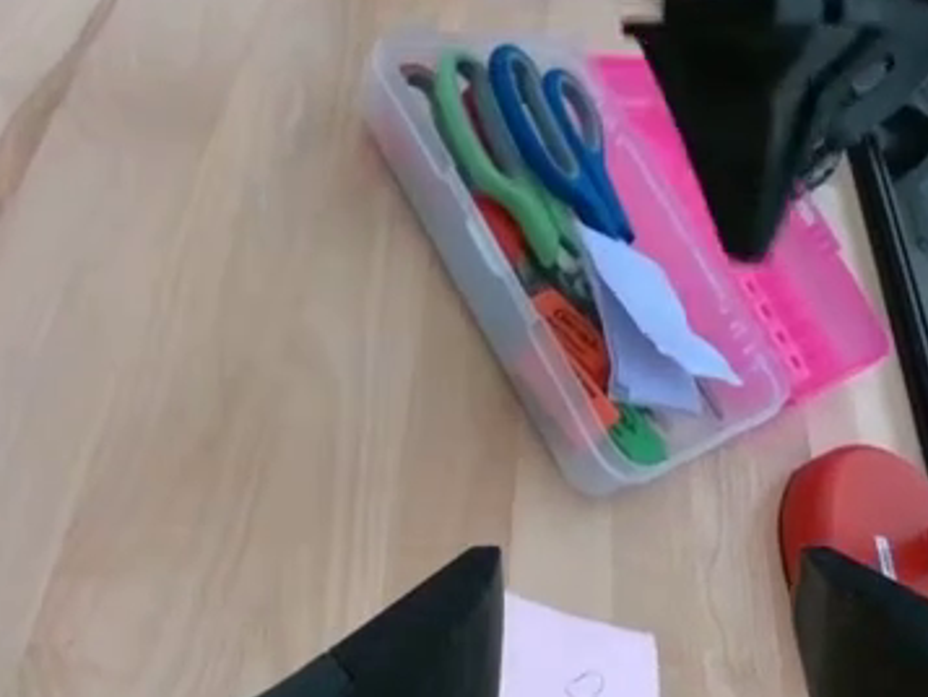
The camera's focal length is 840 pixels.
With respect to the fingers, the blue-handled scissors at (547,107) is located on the left.
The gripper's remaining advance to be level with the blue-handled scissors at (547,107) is 0.305m.
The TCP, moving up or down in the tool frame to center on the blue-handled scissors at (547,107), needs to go 0.060m up.
